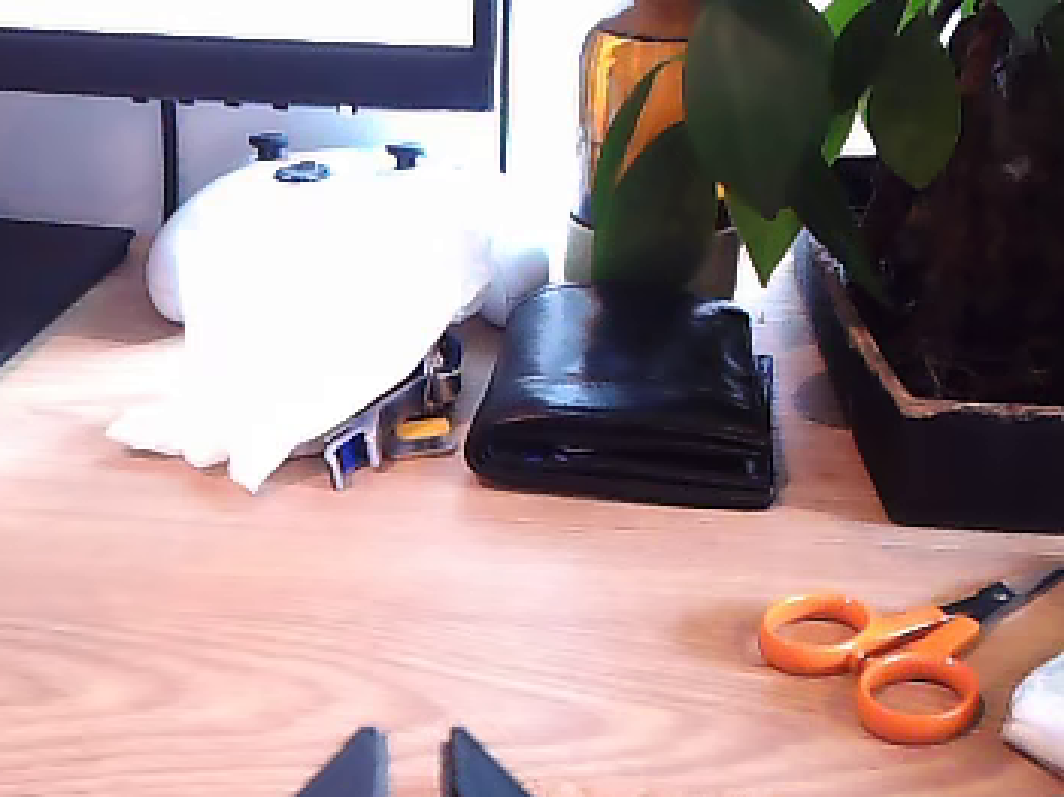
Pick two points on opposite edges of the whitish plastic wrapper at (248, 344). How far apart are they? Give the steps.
True size ≈ 12.6 cm
Endpoints: (119, 441), (420, 216)
Apparent size = sqrt((420 - 119)^2 + (441 - 216)^2) = 376 px
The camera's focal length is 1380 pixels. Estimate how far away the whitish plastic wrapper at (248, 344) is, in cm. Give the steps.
Depth = focal length * true size / apparent size = 1380 * 12.6 / 376 = 46.2 cm
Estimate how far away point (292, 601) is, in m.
0.383
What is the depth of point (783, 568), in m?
0.390
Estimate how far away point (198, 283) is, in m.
0.473
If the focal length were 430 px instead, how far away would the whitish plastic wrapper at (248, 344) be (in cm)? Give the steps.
Depth = focal length * true size / apparent size = 430 * 12.6 / 376 = 14.4 cm
